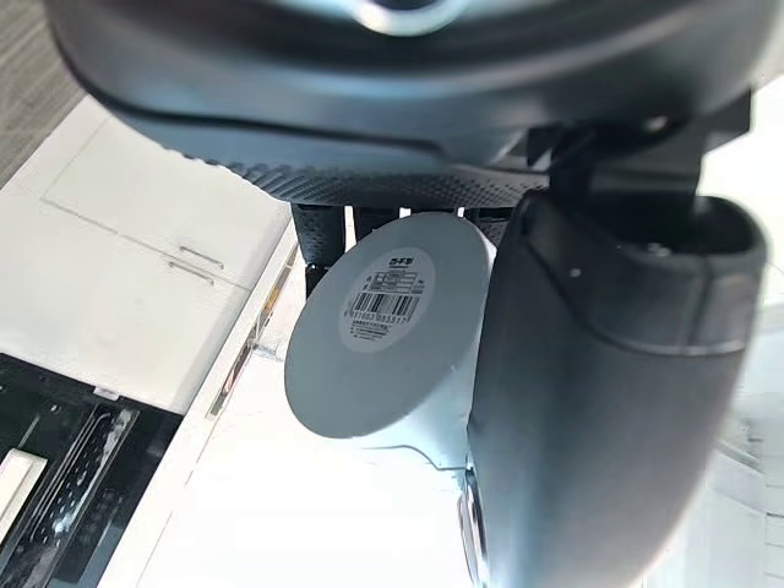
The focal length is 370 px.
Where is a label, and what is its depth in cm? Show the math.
Location: (390, 294)
Edge pixels: (351, 348), (424, 251)
Size in the image = √((424 - 351)² + (348 - 251)²) = 121 px
Actual size ≈ 3.4 cm
Distance from the camera = focal length × actual size / size in the image = 370 × 3.4 / 121 = 10.4 cm
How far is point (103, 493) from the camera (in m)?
0.95
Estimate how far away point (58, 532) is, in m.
0.90
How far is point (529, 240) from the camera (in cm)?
5.0
